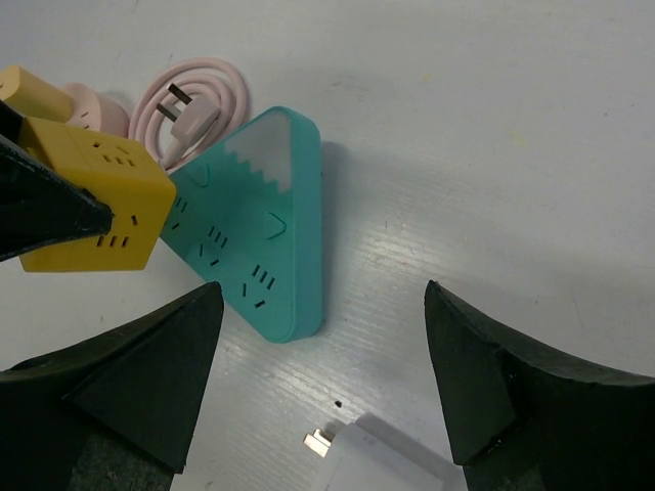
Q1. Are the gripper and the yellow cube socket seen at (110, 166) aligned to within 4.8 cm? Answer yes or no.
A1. No.

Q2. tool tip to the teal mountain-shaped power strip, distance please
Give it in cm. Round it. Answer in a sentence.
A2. The fingertips are 10 cm from the teal mountain-shaped power strip.

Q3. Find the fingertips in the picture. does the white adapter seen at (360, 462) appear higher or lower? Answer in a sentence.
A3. In the picture, the white adapter seen at (360, 462) appears lower than the fingertips.

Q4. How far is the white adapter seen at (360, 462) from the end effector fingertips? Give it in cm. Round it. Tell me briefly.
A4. Around 10 cm to the white adapter seen at (360, 462).

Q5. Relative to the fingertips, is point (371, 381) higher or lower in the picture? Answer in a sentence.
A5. In the picture, point (371, 381) appears lower than the fingertips.

